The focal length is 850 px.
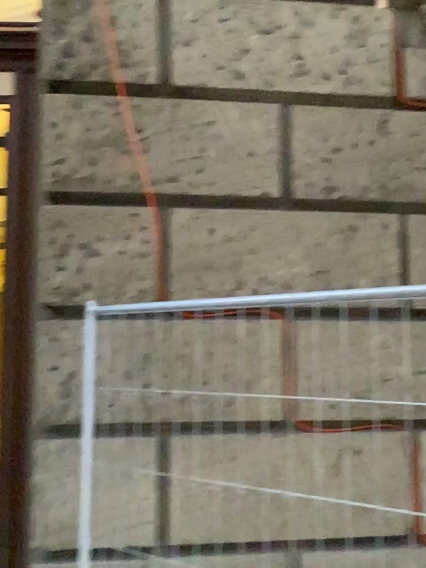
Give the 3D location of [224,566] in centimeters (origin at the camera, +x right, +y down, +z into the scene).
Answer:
(5, 118, 361)

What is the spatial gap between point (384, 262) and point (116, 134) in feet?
4.49

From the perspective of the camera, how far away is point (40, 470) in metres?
4.35

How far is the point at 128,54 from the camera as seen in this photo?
3860mm

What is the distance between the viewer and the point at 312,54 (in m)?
4.00

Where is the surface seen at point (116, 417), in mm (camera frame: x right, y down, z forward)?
(-417, 578, 3720)

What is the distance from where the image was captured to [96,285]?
149 inches

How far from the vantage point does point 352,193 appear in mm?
3963

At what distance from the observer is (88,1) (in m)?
3.85

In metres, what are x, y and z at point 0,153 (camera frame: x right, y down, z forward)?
(-1.13, -0.69, 4.50)

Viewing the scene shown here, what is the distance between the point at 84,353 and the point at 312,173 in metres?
1.40

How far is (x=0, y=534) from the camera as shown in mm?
4045

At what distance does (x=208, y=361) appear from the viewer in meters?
3.75

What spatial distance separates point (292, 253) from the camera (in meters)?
3.89

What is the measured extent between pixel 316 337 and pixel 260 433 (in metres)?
0.49
